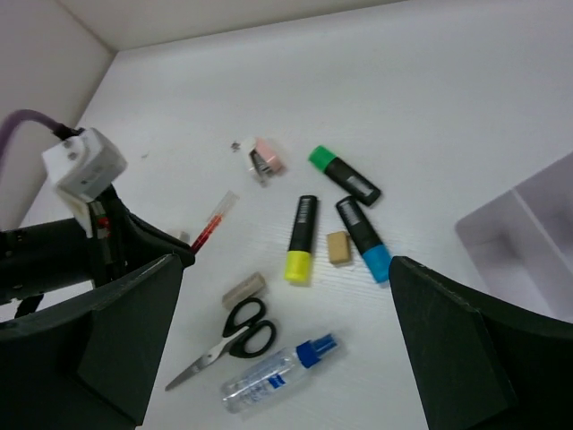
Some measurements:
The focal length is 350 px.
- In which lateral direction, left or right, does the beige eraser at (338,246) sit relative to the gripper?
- right
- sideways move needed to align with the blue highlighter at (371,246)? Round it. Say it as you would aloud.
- right: nine centimetres
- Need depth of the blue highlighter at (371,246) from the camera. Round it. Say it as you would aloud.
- thirty-six centimetres
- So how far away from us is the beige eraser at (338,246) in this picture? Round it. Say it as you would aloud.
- thirty-eight centimetres
